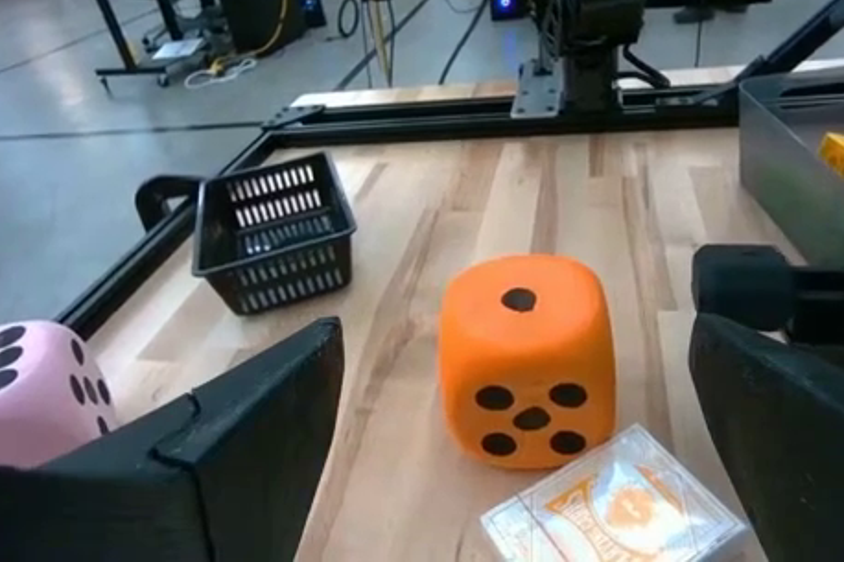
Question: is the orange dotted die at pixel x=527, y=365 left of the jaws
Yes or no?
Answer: No.

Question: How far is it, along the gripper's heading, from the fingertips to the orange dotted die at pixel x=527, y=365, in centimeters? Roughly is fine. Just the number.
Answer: 13

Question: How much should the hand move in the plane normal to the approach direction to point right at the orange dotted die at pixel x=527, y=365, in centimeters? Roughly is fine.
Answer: right 2, then down 9

